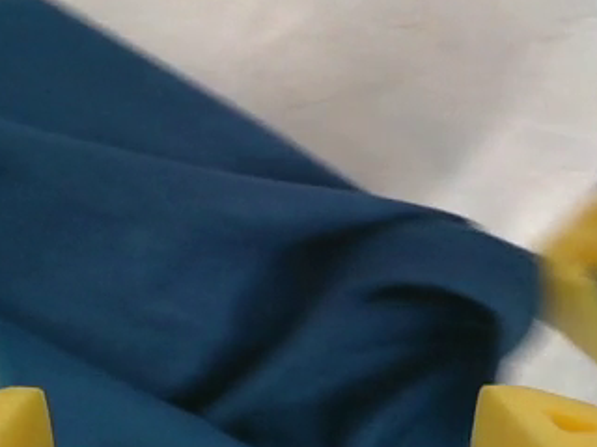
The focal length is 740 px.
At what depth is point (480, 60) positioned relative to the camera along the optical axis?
1.218ft

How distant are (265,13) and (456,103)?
0.344 feet

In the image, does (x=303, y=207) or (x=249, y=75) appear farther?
(x=249, y=75)

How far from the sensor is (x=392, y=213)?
0.738ft

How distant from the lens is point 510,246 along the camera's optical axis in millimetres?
220

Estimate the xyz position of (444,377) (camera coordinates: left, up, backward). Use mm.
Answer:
(-45, -47, -233)

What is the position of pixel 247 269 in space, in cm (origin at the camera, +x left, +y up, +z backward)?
(1.6, -1.4, -23.0)

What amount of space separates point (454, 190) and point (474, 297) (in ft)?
0.460

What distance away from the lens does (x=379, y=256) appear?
22.1 cm

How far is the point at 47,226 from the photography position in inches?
8.57

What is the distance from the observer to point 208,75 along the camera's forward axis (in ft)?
0.989

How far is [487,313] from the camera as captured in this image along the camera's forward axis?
22.5 cm

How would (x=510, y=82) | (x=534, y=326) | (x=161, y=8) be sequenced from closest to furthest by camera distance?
(x=534, y=326), (x=161, y=8), (x=510, y=82)

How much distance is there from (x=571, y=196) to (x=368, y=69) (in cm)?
12.7

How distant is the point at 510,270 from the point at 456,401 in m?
0.047

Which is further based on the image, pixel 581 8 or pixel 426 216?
pixel 581 8

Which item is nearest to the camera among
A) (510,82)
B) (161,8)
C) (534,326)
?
(534,326)

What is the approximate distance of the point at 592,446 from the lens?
0.253 feet

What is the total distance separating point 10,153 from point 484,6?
0.267 metres

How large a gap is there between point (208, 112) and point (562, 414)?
0.603ft

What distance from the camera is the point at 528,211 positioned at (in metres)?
0.363

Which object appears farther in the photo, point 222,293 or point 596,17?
point 596,17

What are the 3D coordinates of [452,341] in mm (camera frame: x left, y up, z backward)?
(-47, -36, -233)
